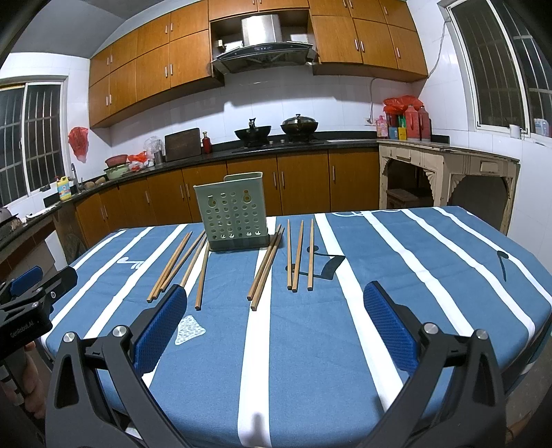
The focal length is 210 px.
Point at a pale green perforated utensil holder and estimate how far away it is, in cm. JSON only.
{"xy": [233, 214], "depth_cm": 40.7}
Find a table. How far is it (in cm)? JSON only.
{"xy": [431, 276], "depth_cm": 27.1}
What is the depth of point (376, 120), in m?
1.782
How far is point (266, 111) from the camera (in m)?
1.872
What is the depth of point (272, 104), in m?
1.845
